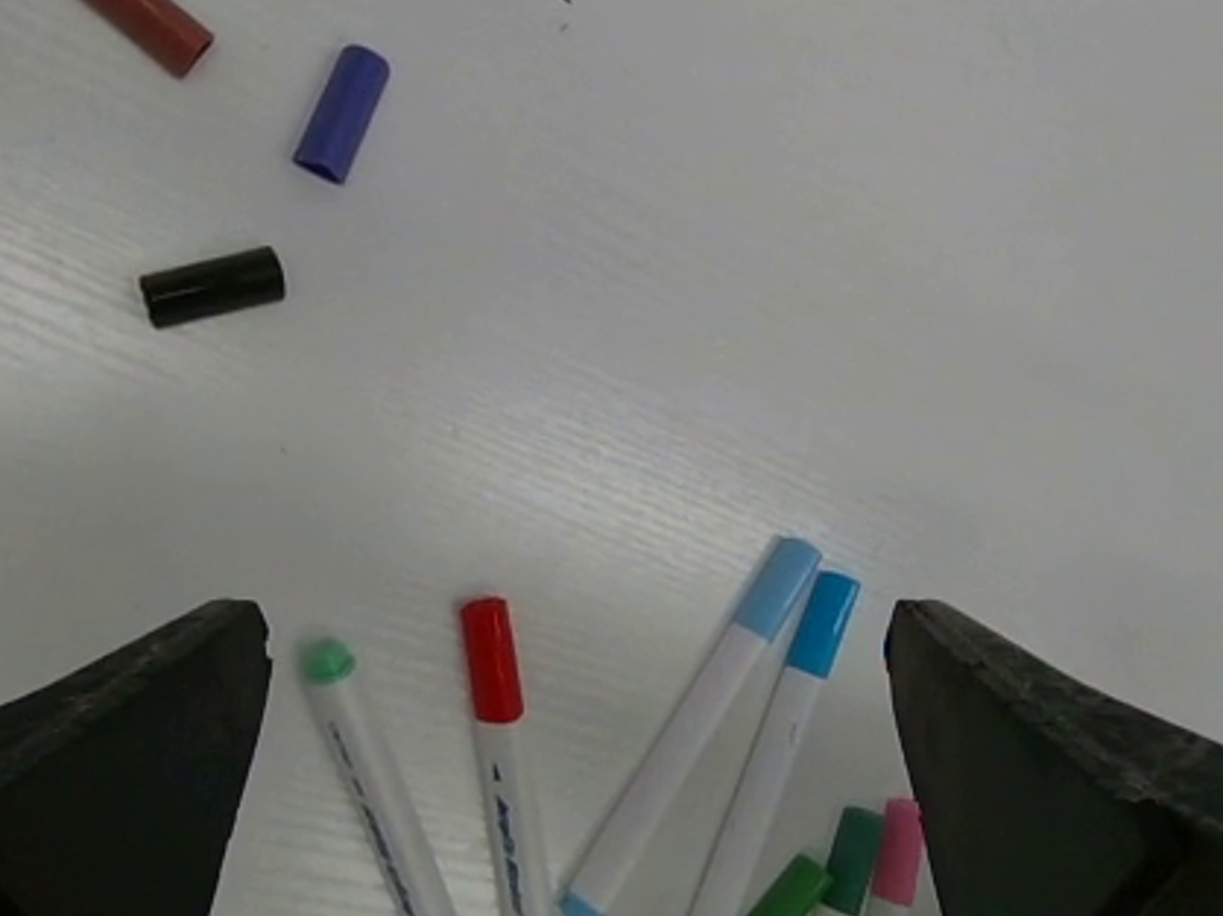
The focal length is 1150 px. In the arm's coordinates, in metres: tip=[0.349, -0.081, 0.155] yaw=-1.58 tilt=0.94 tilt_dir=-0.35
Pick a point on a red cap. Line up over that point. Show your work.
Red cap: pixel (484, 618)
Spot straight below the gripper: (356, 551)
Offset right in the image ~ 0.030 m
Offset up in the image ~ -0.018 m
Image right, in the arm's axes = (cos(yaw), sin(yaw)) = (cos(-1.58), sin(-1.58)) = (-0.009, -1.000)
Image up, in the arm's axes = (-sin(yaw), cos(yaw)) = (1.000, -0.009)
Move = offset right * image right + offset up * image up = 0.030 * (-0.009, -1.000) + (-0.018) * (1.000, -0.009) = (-0.018, -0.030) m
Target = tip + move = (0.349, -0.081) + (-0.018, -0.030) = (0.331, -0.111) m
Distance to move = sqrt((-0.018)**2 + (-0.030)**2) = 0.035 m
Lined up already (within 0.02 m)? 0.035 >= 0.02, so no
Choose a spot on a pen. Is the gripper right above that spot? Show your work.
Pen: pixel (349, 727)
Spot straight below the gripper: (356, 551)
Offset right in the image ~ -0.003 m
Offset up in the image ~ -0.042 m
Image right, in the arm's axes = (cos(yaw), sin(yaw)) = (cos(-1.58), sin(-1.58)) = (-0.009, -1.000)
Image up, in the arm's axes = (-sin(yaw), cos(yaw)) = (1.000, -0.009)
Move = offset right * image right + offset up * image up = -0.003 * (-0.009, -1.000) + (-0.042) * (1.000, -0.009) = (-0.042, 0.003) m
Target = tip + move = (0.349, -0.081) + (-0.042, 0.003) = (0.307, -0.078) m
Distance to move = sqrt((-0.042)**2 + 0.003**2) = 0.042 m
Lined up (within 0.02 m)? 0.042 >= 0.02, so no
